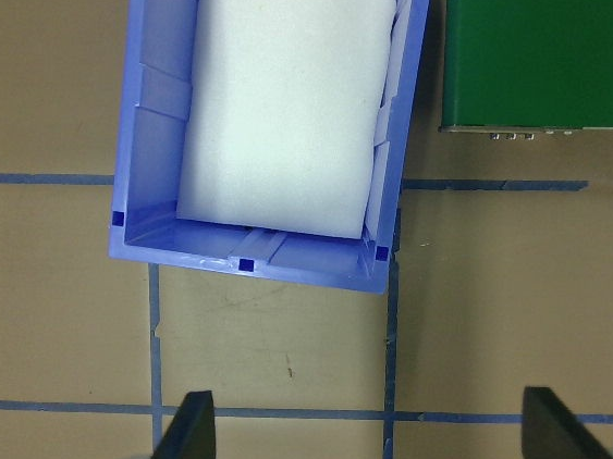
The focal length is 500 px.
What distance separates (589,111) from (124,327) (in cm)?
47.6

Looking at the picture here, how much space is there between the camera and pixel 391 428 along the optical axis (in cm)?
51.9

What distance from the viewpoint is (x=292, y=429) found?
0.53 metres

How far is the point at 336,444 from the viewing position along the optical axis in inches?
20.70

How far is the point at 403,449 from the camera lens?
20.52 inches

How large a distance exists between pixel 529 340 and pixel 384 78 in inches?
11.56

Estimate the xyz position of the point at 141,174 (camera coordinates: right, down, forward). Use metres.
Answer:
(-0.123, -0.041, 0.380)

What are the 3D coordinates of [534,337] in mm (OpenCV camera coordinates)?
(226, 108, 494)

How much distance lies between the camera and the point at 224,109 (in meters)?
0.45

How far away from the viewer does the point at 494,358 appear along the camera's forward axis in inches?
19.70

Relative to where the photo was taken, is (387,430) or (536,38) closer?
(536,38)

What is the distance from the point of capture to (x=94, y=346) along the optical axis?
531mm

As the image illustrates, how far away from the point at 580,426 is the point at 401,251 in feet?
1.23

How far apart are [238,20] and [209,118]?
0.291 ft

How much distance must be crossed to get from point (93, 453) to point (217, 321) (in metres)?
0.20

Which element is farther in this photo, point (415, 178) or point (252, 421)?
point (252, 421)

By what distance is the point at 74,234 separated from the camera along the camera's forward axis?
515 millimetres

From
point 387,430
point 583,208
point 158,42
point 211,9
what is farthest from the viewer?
point 387,430

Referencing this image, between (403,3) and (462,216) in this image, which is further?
(462,216)

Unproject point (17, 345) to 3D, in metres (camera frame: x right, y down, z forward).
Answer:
(-0.300, 0.120, 0.537)

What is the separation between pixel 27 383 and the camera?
543 mm

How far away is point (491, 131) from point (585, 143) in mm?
118

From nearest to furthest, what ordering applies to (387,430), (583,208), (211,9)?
(211,9)
(583,208)
(387,430)
